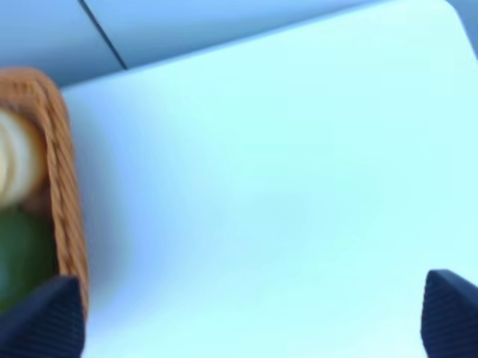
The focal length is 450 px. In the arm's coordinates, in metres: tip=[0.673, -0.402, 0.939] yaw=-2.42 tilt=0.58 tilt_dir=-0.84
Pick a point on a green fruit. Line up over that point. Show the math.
Green fruit: pixel (19, 254)
Spot straight below the gripper: (246, 278)
Error right in the picture ≈ -0.140 m
Error up in the picture ≈ 0.018 m
Picture right, in the arm's axes = (cos(yaw), sin(yaw)) = (cos(-2.42), sin(-2.42)) = (-0.751, -0.661)
Picture up, in the arm's axes = (-sin(yaw), cos(yaw)) = (0.661, -0.751)
Move = error right × picture right + error up × picture up = -0.140 × (-0.751, -0.661) + 0.018 × (0.661, -0.751) = (0.117, 0.079) m
Target = tip + move = (0.673, -0.402) + (0.117, 0.079) = (0.790, -0.323) m
Length of the move = √(0.117² + 0.079²) = 0.141 m
Lined up to begin with (within 0.02 m)? 0.141 ≥ 0.02, so no
